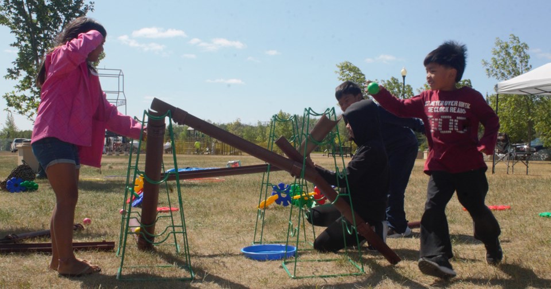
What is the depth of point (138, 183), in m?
8.551
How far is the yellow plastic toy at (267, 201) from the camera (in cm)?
701.2
